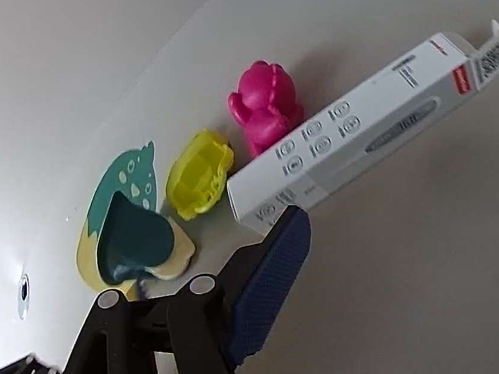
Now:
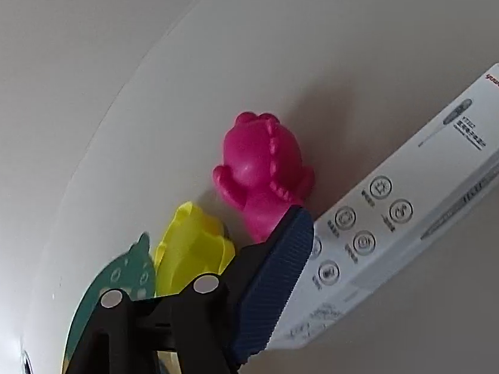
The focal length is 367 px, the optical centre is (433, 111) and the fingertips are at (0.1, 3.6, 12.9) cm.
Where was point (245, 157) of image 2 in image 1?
[253, 89]
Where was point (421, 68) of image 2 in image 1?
[395, 41]
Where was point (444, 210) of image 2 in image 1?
[384, 130]
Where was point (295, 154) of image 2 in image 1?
[290, 92]
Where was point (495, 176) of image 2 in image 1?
[428, 114]
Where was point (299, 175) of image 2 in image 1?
[292, 109]
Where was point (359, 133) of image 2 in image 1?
[341, 83]
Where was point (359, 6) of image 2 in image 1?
out of view
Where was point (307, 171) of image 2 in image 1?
[298, 107]
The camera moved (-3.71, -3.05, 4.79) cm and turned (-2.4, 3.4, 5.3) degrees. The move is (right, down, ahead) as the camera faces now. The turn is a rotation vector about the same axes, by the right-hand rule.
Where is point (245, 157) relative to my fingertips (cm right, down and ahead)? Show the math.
Same point in image 1: (253, 89)
Lens distortion: too large to triangulate
Estimated depth ≈ 13.6 cm
Right of the camera ≈ -7.8 cm
Down from the camera ≈ 1.9 cm
Offset = (right, down, depth) − fingertips = (-7.8, 1.9, 13.6) − (0.1, 3.6, 12.9) = (-7.9, -1.7, 0.7) cm
Between the fingers? no
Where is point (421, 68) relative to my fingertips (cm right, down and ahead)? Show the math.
Same point in image 1: (395, 41)
Lens distortion: small
With the camera's turn undone = (395, 41) rotated by (2.4, -3.4, -5.3) degrees = (365, 29)
Shift in x = 365 − 421 = -56 px
Pixels from centre = 365 − 433 = -68 px
Depth = (focal length × move right − pixels from centre × move ahead) / shift = (367 × (-3.71) − (-68) × 4.79) / (-56) = (-1361.57 − (-325.72)) / (-56) = -1035.85 / (-56) = 18.5 cm
Right of the camera = (x − centre x) × depth / focal length = (421 − 433) × 18.5 / 367 = -0.6 cm
Down from the camera = (y − centre y) × depth / focal length = (68 − 111) × 18.5 / 367 = -2.2 cm
Offset = (right, down, depth) − fingertips = (-0.6, -2.2, 18.5) − (0.1, 3.6, 12.9) = (-0.7, -5.8, 5.6) cm
Between the fingers? no
